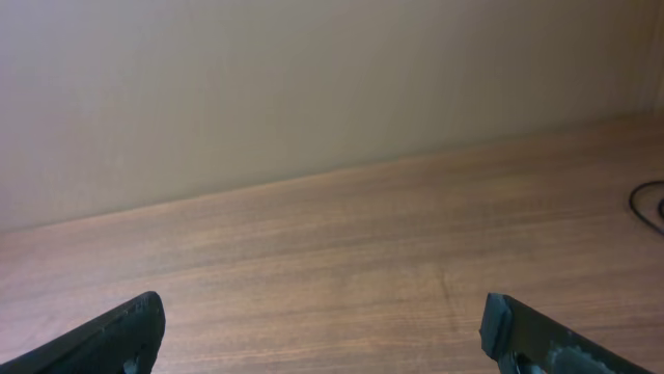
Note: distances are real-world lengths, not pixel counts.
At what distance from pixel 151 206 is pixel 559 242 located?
68.4 centimetres

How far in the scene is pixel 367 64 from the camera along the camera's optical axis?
0.558 m

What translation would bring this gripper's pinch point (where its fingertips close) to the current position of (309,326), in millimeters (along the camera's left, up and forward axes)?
(18, -101, 230)

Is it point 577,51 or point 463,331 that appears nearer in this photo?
point 463,331

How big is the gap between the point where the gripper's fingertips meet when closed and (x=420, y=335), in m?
0.231

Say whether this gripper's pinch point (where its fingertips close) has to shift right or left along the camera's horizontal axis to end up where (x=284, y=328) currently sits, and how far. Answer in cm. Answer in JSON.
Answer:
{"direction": "left", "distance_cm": 4.3}

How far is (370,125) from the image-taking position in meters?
0.605

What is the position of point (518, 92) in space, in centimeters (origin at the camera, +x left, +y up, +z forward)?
(-32.6, 16.0, 57.3)

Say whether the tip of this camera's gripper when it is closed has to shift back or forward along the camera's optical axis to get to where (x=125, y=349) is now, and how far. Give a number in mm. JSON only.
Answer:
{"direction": "back", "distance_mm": 18}

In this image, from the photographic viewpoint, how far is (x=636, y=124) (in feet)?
1.786

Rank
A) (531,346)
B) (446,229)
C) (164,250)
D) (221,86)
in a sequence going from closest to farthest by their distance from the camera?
(531,346) → (446,229) → (164,250) → (221,86)

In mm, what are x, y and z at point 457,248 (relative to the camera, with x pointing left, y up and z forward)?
(-144, -70, 375)

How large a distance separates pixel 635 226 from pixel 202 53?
623mm

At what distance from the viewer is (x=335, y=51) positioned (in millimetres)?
548

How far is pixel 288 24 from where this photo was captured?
531 millimetres

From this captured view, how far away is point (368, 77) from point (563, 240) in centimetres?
36.9

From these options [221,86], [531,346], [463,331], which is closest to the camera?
[531,346]

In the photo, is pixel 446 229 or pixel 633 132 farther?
pixel 633 132

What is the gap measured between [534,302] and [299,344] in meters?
0.213

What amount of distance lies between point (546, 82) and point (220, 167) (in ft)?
1.966

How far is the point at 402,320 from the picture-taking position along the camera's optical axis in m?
0.308

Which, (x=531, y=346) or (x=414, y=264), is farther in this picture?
(x=414, y=264)

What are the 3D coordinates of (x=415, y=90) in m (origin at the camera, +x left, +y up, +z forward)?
(-0.149, 0.163, 0.575)

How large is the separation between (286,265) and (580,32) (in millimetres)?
576

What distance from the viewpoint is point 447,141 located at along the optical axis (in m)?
0.617

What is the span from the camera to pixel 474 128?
603 millimetres

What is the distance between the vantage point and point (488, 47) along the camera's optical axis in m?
0.541
